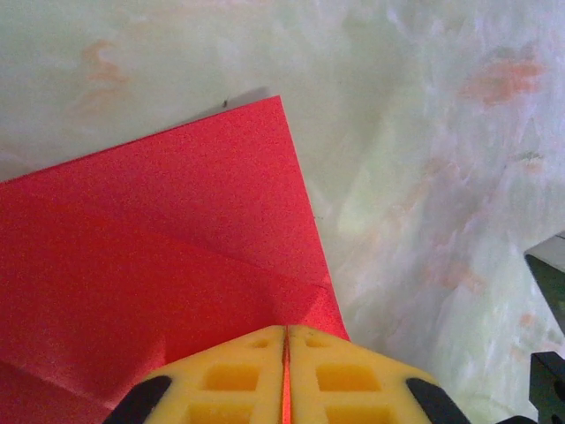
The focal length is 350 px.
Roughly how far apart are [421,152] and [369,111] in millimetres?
39

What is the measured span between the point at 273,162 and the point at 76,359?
60mm

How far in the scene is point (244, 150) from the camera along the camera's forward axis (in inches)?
3.31

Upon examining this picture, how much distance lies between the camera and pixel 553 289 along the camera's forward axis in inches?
3.89

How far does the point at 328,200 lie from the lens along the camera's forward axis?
0.360 ft

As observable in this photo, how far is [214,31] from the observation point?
0.268ft

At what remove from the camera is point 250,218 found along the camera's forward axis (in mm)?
86

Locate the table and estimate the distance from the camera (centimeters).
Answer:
[424, 132], 14.6 centimeters

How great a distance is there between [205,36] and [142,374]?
0.248ft

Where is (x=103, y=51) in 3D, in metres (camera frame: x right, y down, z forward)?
(-0.035, -0.031, 0.066)

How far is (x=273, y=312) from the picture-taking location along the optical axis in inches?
3.63

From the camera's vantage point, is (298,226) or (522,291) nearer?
(298,226)

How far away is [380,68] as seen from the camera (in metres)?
0.124

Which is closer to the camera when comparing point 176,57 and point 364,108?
point 176,57

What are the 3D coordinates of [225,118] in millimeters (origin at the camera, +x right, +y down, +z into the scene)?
(-14, -22, 82)

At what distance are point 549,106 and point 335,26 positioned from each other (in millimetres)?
254

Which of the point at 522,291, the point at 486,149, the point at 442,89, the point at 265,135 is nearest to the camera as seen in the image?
the point at 265,135

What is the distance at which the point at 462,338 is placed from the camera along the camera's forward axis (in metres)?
0.181
